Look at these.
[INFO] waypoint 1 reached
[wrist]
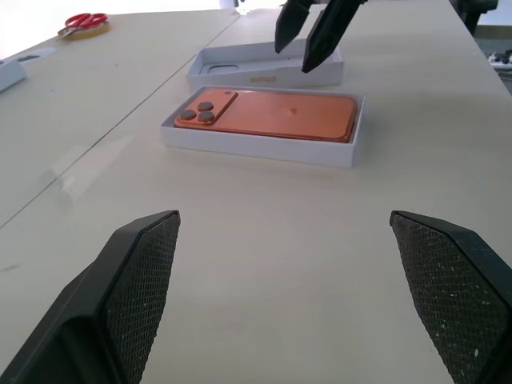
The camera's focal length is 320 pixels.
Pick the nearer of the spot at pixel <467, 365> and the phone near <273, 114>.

the spot at pixel <467, 365>

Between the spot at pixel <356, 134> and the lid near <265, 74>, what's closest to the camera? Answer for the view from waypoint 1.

the spot at pixel <356, 134>

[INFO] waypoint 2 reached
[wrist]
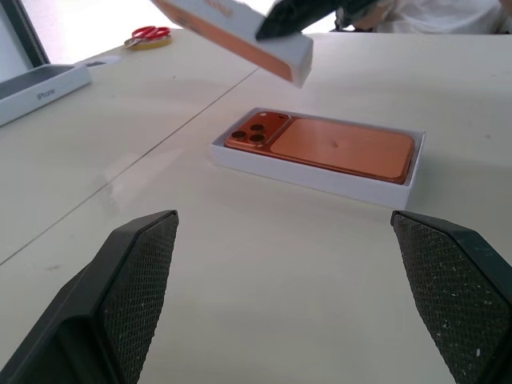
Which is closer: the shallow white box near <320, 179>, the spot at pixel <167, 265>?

the spot at pixel <167, 265>

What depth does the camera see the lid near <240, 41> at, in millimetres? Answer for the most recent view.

255mm

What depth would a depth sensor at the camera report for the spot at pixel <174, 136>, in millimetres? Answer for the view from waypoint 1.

289mm

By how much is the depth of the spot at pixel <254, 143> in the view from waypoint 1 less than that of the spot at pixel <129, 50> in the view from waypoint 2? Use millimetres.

436mm

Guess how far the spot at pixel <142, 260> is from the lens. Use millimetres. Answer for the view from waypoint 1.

72mm

